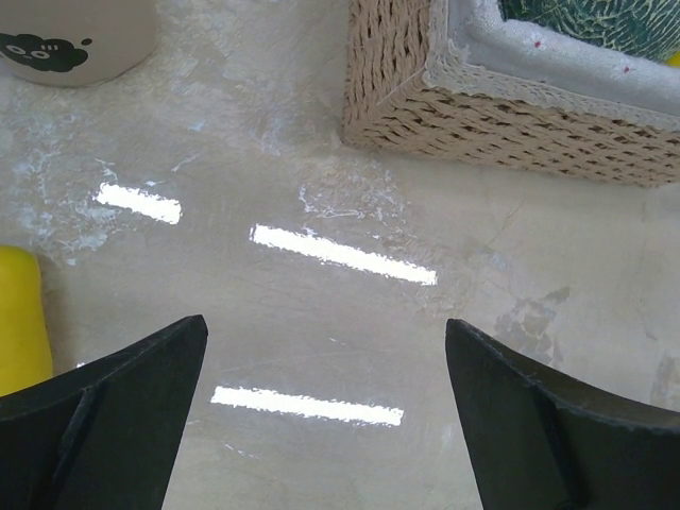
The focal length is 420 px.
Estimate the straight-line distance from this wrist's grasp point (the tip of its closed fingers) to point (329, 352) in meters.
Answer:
0.177

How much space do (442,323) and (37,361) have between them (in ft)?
0.923

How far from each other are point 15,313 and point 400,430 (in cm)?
27.4

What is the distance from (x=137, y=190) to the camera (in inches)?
10.87

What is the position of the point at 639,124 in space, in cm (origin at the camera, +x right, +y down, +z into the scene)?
(16.9, -7.7, 23.7)

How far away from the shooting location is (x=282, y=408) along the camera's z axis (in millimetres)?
306

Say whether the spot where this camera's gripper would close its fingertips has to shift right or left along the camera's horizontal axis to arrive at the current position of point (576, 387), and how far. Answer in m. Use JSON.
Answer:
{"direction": "right", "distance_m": 0.056}

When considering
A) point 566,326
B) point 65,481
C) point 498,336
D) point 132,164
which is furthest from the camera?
point 566,326

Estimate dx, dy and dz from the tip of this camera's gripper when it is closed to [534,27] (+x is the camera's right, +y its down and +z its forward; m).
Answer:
(0.081, -0.114, 0.011)

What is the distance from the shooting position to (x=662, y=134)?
26.0 centimetres

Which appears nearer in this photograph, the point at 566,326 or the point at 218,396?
the point at 218,396

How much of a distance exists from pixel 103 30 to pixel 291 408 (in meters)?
0.267

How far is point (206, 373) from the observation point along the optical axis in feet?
0.949

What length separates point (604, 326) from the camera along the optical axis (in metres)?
0.410

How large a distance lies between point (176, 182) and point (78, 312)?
106 millimetres

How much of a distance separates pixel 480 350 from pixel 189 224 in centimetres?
23.3

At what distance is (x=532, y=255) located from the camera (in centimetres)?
38.2

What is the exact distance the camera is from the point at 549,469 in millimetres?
74

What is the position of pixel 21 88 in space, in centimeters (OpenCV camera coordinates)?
(-20.3, -10.6, 25.6)

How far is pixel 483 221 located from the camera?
0.365 meters

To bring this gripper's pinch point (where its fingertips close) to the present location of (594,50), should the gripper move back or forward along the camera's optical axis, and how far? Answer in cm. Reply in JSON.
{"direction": "forward", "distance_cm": 2.1}

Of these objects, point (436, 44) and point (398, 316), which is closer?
point (436, 44)

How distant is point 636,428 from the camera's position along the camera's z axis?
0.171 feet

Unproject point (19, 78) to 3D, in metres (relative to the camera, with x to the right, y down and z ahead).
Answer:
(-0.204, -0.112, 0.256)

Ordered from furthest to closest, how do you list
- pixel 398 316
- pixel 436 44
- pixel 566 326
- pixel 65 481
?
pixel 566 326 > pixel 398 316 > pixel 436 44 > pixel 65 481

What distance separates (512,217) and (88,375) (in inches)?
14.07

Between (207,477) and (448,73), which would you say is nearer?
(448,73)
